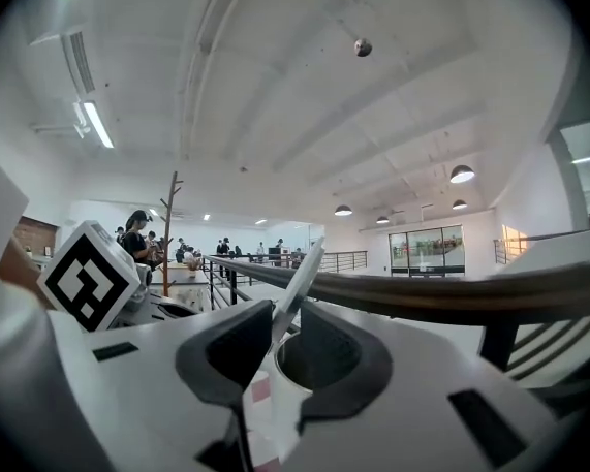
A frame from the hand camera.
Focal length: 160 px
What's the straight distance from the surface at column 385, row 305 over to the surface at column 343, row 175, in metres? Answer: 4.954
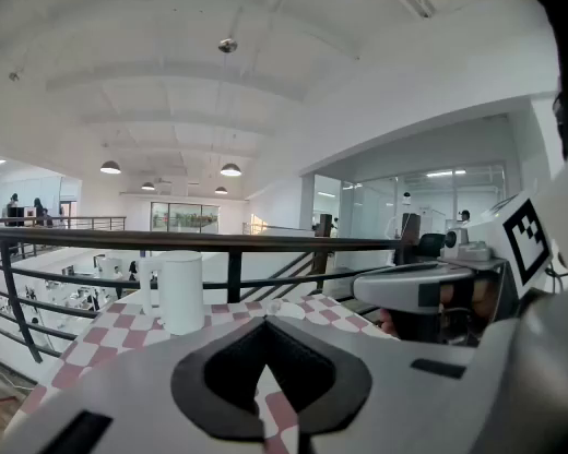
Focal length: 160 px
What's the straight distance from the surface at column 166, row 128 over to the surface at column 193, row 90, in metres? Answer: 1.627
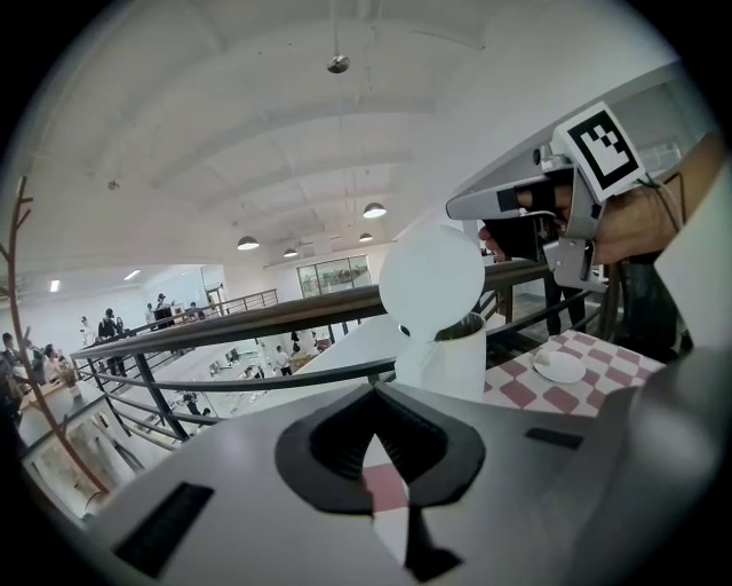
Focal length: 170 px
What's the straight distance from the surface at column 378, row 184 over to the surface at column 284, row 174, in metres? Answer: 2.444
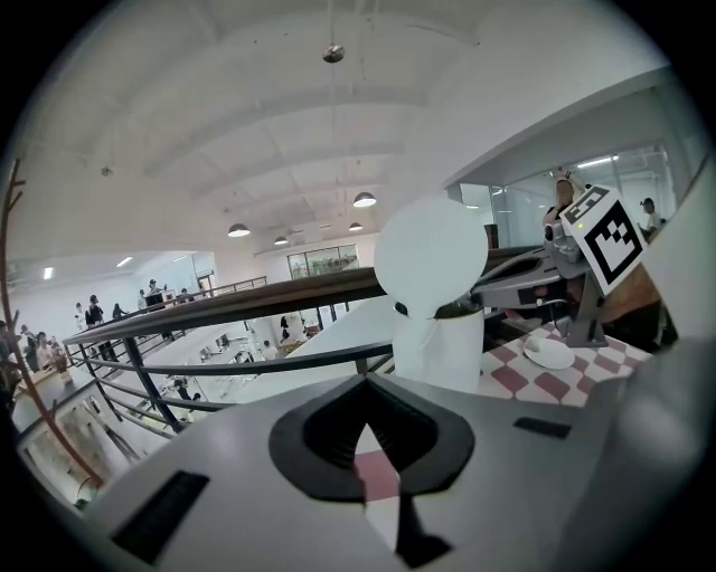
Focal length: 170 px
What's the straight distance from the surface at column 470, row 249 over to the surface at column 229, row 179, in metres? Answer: 4.952
